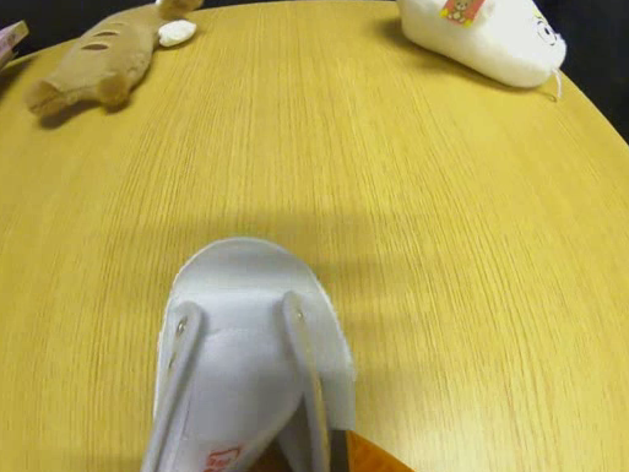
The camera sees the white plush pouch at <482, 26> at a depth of 29 cm.
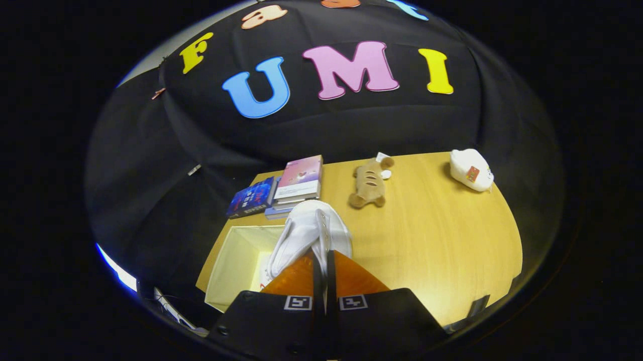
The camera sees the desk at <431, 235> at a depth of 36 cm.
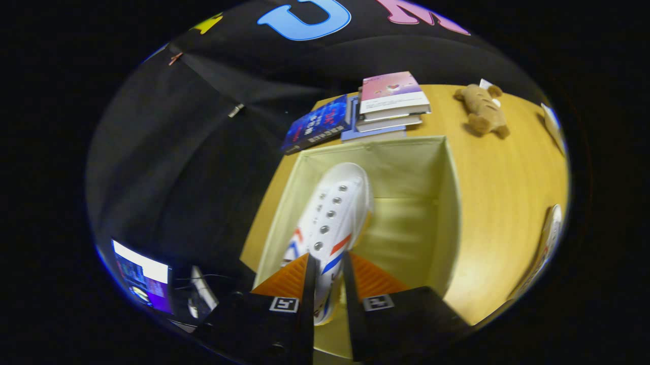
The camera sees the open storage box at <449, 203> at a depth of 14 cm.
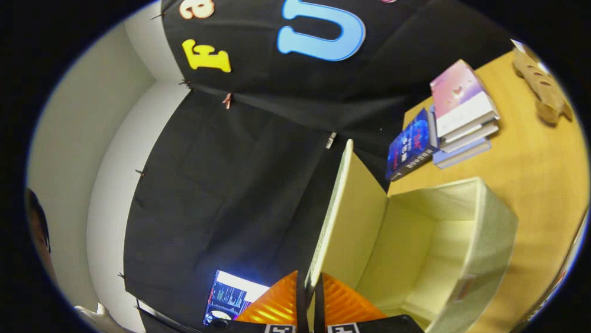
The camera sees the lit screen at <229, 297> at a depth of 68 cm.
